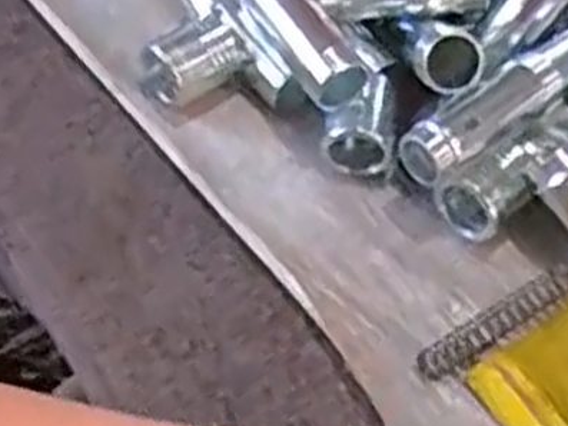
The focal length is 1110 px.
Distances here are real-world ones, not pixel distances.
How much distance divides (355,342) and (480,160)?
0.088 metres

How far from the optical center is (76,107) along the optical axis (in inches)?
18.13

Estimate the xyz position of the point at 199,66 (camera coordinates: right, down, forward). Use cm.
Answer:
(-3.5, -6.0, 45.3)

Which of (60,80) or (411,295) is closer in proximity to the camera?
(411,295)

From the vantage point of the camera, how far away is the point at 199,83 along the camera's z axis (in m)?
0.457

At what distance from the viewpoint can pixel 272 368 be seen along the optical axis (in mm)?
399

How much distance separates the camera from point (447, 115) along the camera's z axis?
1.375 feet

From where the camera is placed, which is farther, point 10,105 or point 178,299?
point 10,105

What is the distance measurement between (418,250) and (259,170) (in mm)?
72

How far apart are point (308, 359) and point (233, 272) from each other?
0.043 meters

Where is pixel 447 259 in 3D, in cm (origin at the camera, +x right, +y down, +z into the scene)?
(6.3, 1.8, 43.2)

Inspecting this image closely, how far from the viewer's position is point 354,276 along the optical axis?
424 mm

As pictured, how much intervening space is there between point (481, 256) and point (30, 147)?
0.186 meters

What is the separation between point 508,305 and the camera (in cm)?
42.0

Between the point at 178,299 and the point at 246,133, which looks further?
the point at 246,133

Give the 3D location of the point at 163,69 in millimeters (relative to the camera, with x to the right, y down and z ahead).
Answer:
(-49, -59, 452)

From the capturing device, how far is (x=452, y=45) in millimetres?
444

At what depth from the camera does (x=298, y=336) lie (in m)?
0.404

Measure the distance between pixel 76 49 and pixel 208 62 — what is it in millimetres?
64

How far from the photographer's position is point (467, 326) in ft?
1.351

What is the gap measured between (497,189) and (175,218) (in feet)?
0.413
